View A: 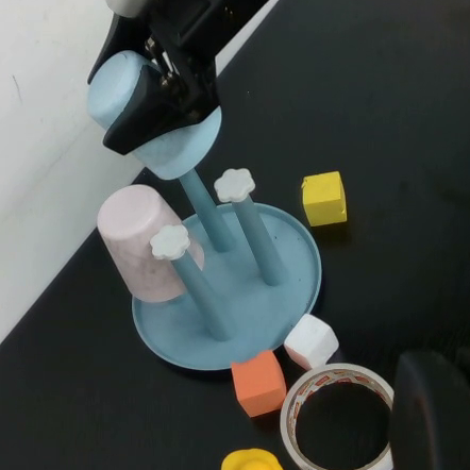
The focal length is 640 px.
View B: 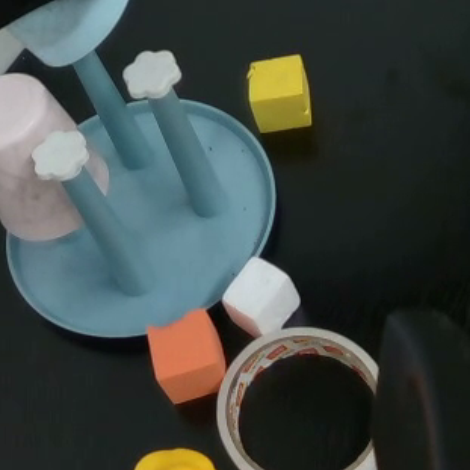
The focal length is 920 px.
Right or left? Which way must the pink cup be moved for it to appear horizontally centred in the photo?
right
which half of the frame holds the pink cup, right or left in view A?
left
